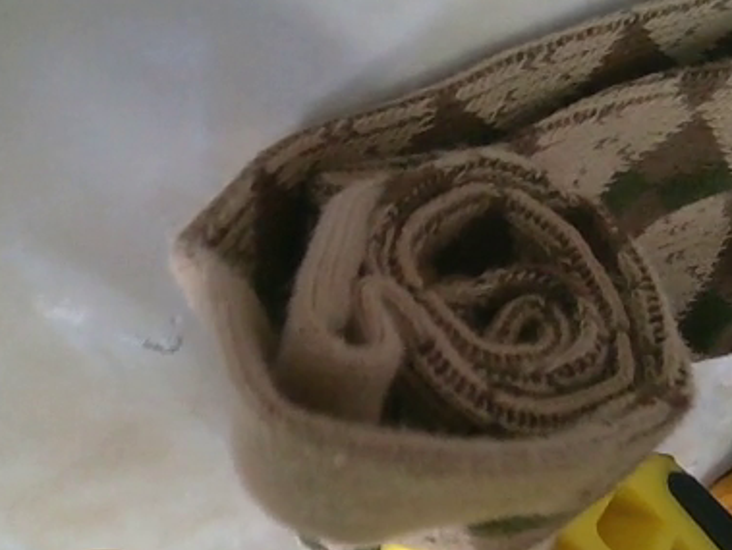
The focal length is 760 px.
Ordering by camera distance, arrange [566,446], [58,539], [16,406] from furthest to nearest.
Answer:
[58,539]
[16,406]
[566,446]

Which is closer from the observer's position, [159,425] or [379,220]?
[379,220]

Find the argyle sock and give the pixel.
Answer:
(493, 334)

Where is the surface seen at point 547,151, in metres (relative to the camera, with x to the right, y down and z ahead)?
(0.025, -0.017, 0.108)

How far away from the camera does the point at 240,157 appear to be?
9.8cm

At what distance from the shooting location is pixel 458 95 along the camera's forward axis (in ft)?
0.349

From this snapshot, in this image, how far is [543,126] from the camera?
10.8 cm

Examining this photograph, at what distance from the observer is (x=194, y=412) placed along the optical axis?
122 mm

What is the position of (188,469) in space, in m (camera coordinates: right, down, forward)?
(-0.031, 0.034, 0.131)

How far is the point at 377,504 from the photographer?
0.080 metres

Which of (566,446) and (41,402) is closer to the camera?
(566,446)

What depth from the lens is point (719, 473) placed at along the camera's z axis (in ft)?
0.952

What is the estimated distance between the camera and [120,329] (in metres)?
0.105

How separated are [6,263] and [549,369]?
0.065 m

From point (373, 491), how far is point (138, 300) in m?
0.045

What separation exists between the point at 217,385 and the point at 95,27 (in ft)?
0.198

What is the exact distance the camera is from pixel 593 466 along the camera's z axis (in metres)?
0.084

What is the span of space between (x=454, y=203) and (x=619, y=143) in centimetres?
3.4
